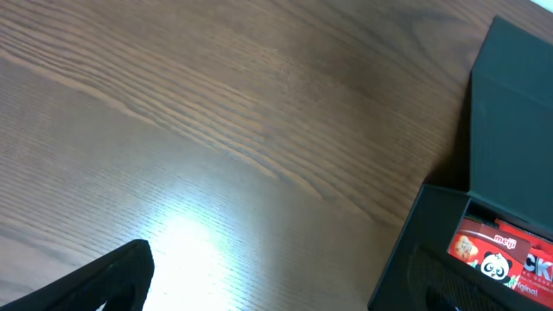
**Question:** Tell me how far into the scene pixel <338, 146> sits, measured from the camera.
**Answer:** 357 mm

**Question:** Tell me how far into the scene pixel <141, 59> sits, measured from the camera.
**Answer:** 335 mm

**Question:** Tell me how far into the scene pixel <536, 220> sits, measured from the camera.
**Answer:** 294 mm

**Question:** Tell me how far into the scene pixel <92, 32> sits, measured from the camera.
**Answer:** 329 mm

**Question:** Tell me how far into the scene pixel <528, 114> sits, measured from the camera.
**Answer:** 357 mm

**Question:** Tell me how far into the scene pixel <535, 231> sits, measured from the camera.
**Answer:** 312 mm

